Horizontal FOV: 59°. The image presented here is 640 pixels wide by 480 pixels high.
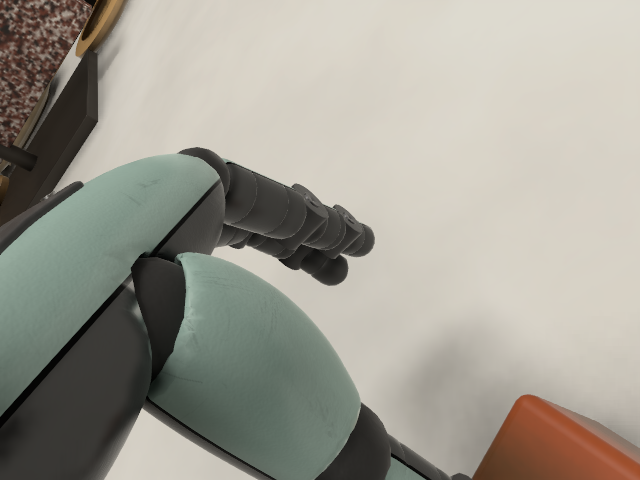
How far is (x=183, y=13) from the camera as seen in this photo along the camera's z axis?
690mm

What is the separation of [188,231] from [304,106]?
0.305 m

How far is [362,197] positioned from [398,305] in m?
0.072

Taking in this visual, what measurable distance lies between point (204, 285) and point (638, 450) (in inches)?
5.35

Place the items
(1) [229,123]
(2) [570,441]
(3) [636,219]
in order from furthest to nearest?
(1) [229,123] > (3) [636,219] > (2) [570,441]

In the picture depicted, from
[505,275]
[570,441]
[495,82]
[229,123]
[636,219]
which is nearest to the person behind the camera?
[570,441]

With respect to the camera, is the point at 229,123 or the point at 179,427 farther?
the point at 229,123

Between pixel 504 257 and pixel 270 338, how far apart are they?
6.43 inches

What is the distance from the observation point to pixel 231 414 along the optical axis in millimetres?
78

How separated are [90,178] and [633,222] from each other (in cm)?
66.2

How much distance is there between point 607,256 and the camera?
19.2 centimetres

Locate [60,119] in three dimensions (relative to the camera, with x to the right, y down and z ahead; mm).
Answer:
(-420, -195, 919)

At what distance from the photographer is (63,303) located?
0.065 metres

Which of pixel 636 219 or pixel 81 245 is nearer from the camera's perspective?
pixel 81 245

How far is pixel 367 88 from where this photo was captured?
337 mm

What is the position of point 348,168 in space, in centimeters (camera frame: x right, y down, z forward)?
(1.6, -4.0, 32.1)

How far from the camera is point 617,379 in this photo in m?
0.176

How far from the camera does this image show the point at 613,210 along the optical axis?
0.646 ft

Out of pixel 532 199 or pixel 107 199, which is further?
pixel 532 199

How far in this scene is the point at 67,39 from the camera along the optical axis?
839 millimetres

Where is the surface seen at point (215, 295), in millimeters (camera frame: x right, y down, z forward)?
(-14, 8, 78)

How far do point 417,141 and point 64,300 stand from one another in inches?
9.49

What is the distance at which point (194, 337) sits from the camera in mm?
75
